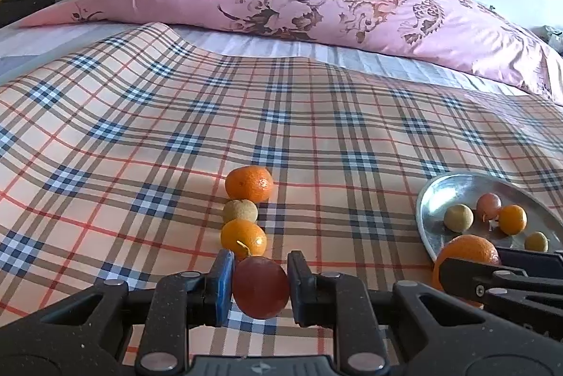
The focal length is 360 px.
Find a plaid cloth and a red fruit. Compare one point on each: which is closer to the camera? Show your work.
Plaid cloth: pixel (89, 169), depth ≈ 33.9 cm
Red fruit: pixel (261, 285), depth ≈ 12.6 cm
Depths: 12.6 < 33.9
Closer: red fruit
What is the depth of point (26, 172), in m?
0.300
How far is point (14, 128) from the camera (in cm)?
31.8
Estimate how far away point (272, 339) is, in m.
0.217
